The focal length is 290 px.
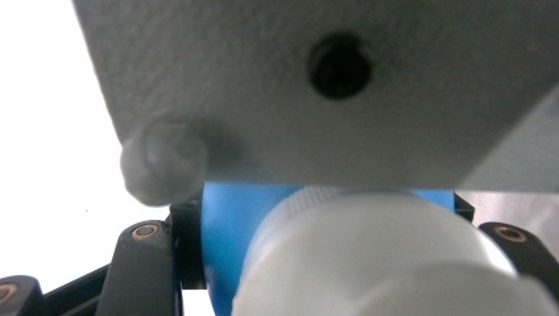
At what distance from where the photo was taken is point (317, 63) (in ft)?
0.15

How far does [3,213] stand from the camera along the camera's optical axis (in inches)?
11.59

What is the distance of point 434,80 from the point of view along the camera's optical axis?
0.155 feet

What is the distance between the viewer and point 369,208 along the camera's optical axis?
0.06m

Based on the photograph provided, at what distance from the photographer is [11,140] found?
0.29 meters

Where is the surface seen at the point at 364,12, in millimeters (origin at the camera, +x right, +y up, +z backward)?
(12, 21, -41)

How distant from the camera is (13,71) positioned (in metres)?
0.28

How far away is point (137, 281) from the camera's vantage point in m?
0.07

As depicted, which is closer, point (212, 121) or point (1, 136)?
point (212, 121)

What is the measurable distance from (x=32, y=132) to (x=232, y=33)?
343mm

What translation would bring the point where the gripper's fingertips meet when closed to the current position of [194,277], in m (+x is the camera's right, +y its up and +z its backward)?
(-0.038, -0.032, 0.018)

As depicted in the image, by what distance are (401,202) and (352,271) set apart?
2.1 centimetres

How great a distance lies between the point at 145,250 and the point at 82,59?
0.927 ft

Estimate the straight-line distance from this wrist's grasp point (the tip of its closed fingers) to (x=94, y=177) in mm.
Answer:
273

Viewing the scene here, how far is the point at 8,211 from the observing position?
295 mm

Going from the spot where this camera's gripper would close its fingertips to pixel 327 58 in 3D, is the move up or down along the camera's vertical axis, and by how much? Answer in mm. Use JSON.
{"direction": "up", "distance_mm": 23}

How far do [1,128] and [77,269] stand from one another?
0.16 meters

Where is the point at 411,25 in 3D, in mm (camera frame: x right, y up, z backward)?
(20, 20, -42)

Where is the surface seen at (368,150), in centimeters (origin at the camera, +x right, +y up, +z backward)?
(1.7, 0.2, -5.6)

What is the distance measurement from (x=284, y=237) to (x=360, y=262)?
18mm

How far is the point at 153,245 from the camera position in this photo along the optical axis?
0.08 m

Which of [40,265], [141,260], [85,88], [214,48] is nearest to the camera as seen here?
[214,48]

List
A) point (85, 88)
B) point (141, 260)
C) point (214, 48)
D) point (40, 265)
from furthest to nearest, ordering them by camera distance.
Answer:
1. point (40, 265)
2. point (85, 88)
3. point (141, 260)
4. point (214, 48)

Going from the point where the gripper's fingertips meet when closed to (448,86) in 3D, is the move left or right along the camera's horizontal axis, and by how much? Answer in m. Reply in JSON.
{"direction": "right", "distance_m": 0.019}

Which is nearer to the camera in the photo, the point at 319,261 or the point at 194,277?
the point at 319,261

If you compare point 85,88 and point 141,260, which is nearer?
point 141,260
